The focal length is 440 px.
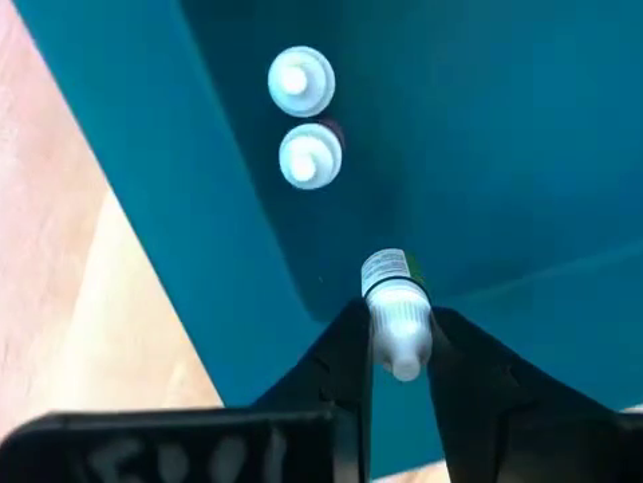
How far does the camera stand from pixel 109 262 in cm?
17.4

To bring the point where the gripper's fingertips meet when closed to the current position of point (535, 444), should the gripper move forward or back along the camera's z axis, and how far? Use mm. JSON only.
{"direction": "back", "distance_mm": 57}

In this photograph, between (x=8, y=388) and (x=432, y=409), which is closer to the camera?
(x=432, y=409)

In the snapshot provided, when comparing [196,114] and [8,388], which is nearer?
[196,114]

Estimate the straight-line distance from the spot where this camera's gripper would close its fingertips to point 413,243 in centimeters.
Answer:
6.1

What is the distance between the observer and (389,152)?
0.15 meters

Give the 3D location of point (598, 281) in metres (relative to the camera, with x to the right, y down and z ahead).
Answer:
(0.105, 0.015, 0.154)

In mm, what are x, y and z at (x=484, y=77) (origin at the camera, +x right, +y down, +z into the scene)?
(55, -56, 142)

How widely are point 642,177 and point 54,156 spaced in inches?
8.40

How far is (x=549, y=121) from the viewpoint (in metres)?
0.14

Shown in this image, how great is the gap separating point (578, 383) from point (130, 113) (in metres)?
0.14

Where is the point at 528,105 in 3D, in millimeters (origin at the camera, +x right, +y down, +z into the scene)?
(72, -47, 144)

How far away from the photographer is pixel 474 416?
69mm

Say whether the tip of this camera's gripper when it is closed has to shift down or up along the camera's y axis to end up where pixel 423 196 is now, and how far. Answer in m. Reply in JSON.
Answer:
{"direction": "up", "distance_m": 0.037}

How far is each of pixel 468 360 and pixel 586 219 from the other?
117 millimetres

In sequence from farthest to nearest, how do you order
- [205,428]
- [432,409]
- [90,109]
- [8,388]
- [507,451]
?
1. [8,388]
2. [432,409]
3. [90,109]
4. [507,451]
5. [205,428]

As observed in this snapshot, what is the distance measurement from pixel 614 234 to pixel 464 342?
119 mm

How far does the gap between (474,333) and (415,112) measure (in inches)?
3.55

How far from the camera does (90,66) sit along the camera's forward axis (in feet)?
0.31

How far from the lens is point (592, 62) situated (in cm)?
13.8

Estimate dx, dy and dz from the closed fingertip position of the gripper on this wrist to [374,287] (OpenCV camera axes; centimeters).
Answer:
(-0.7, -0.8, 0.4)

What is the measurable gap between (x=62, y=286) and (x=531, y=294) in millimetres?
183

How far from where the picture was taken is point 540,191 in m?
0.15

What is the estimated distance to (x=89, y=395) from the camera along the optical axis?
0.644 feet

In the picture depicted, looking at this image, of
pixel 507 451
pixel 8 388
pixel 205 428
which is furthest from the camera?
pixel 8 388

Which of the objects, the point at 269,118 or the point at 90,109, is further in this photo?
the point at 269,118

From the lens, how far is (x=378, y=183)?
0.16 metres
